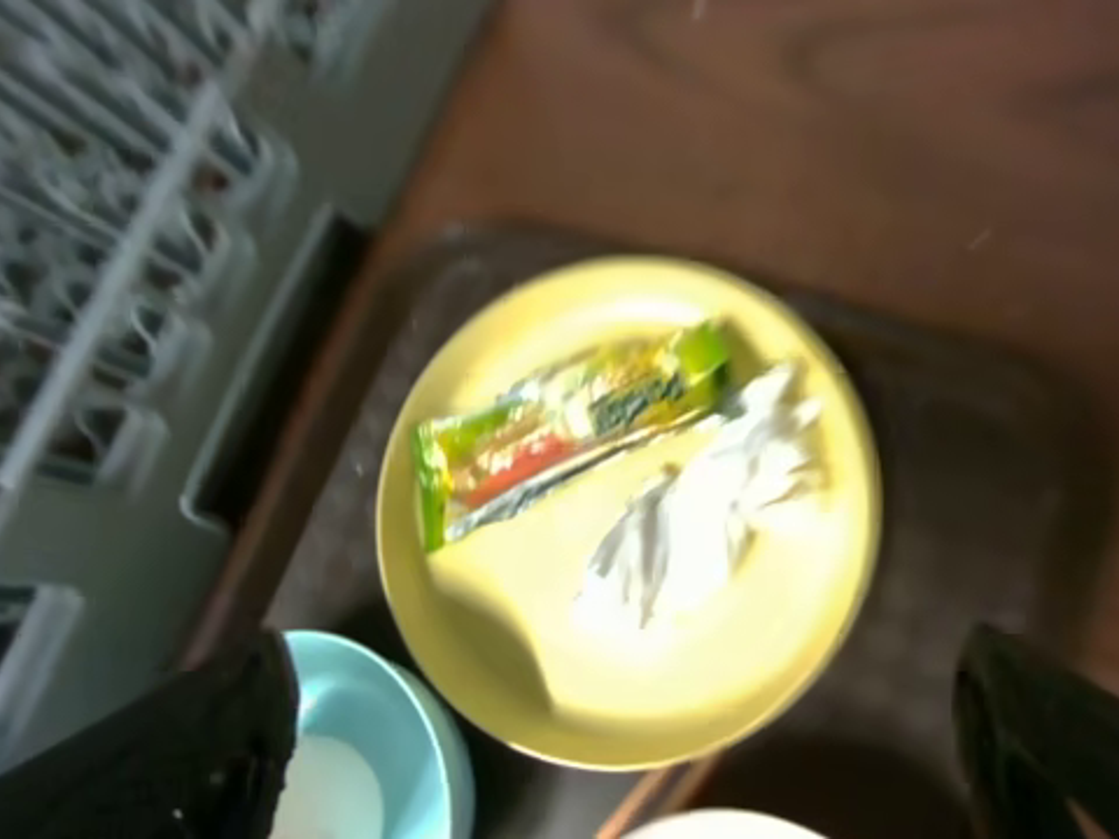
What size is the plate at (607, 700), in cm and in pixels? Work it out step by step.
Physical span ≈ 18.9 cm
Edge pixels: (399, 627), (856, 399)
Span in the image = √((856 − 399)² + (627 − 399)²) = 511 px
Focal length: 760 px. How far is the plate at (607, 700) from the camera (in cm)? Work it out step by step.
Distance = focal length × physical span ÷ span in the image = 760 × 18.9 ÷ 511 = 28.1 cm
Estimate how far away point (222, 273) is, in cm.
29.8
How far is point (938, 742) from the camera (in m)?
0.248
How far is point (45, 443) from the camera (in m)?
0.255
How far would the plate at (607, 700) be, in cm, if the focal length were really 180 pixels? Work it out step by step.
Distance = focal length × physical span ÷ span in the image = 180 × 18.9 ÷ 511 = 6.7 cm
